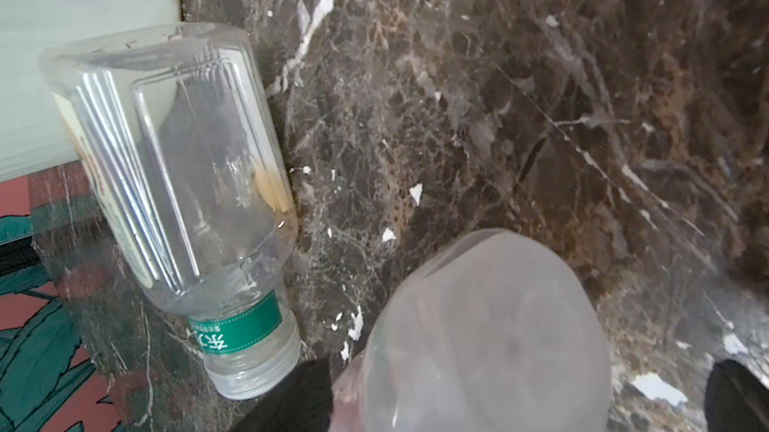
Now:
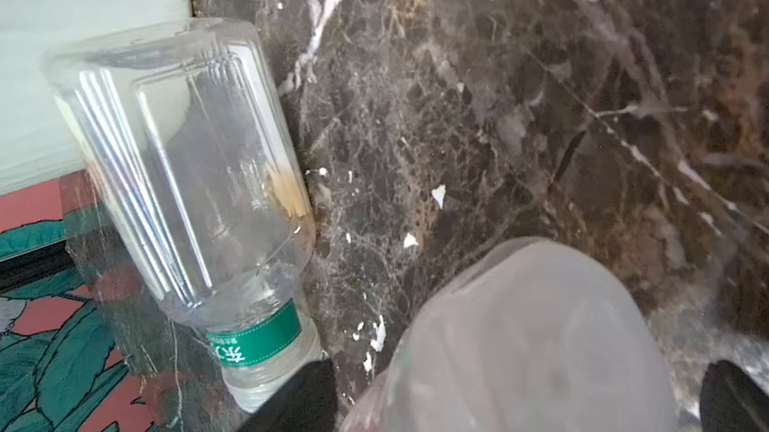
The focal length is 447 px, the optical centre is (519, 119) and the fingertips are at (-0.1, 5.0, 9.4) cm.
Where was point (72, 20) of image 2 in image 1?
[66, 20]
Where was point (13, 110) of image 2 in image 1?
[5, 105]
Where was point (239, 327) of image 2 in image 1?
[221, 316]
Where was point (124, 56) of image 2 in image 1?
[124, 58]
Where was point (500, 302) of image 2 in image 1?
[466, 282]
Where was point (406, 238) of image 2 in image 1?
[384, 232]
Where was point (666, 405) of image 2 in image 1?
[601, 370]
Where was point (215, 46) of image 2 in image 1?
[206, 51]
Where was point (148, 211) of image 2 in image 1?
[141, 203]
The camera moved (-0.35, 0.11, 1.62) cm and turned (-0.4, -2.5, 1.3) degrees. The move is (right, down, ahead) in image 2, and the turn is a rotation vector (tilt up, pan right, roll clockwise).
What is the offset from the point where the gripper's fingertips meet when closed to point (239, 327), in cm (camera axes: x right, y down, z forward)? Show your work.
Same point in image 1: (221, 316)
Lens distortion: small
Without the rotation = (221, 316) rotated by (0.4, 2.5, -1.3) degrees = (254, 313)
Parallax in x = 254 − 239 = 15 px
Pixels from centre = 254 − 519 = -265 px
Depth = (focal length × move right − pixels from centre × move ahead) ÷ parallax = (447 × (-0.35) − (-265) × 1.62) ÷ 15 = (-156.45 − (-429.3)) ÷ 15 = 272.85 ÷ 15 = 18.2 cm
Right of the camera ≈ -11.4 cm
Down from the camera ≈ 7.9 cm
Offset = (right, down, depth) − fingertips = (-11.4, 7.9, 18.2) − (-0.1, 5.0, 9.4) = (-11.3, 2.9, 8.8) cm
Between the fingers? no
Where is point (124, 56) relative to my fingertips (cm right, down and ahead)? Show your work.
Same point in image 1: (124, 58)
Lens distortion: small
Without the rotation = (124, 58) rotated by (0.4, 2.5, -1.3) degrees = (156, 66)
Parallax in x = 156 − 124 = 32 px
Pixels from centre = 156 − 519 = -363 px
Depth = (focal length × move right − pixels from centre × move ahead) ÷ parallax = (447 × (-0.35) − (-363) × 1.62) ÷ 32 = (-156.45 − (-588.06)) ÷ 32 = 431.61 ÷ 32 = 13.5 cm
Right of the camera = (x − centre x) × depth ÷ focal length = (124 − 519) × 13.5 ÷ 447 = -11.9 cm
Down from the camera = (y − centre y) × depth ÷ focal length = (56 − 119) × 13.5 ÷ 447 = -1.9 cm
Offset = (right, down, depth) − fingertips = (-11.9, -1.9, 13.5) − (-0.1, 5.0, 9.4) = (-11.8, -6.9, 4.1) cm
Between the fingers? no
